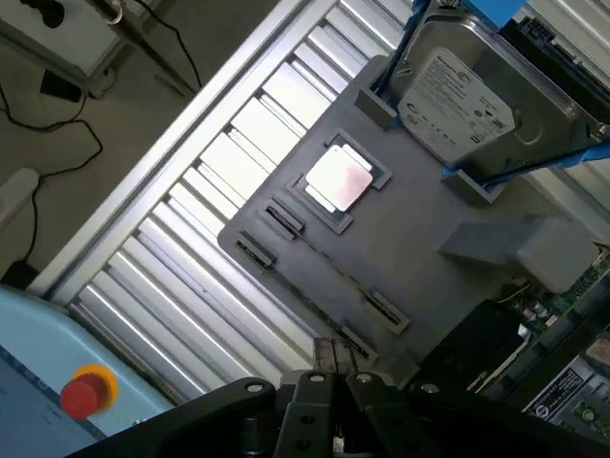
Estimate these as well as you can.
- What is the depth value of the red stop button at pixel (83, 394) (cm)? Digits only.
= 27
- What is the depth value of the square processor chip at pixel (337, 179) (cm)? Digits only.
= 30
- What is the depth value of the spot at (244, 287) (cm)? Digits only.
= 33
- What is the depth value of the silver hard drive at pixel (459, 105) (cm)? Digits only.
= 22
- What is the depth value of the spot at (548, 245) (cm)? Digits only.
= 17
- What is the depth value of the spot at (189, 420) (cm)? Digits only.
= 8
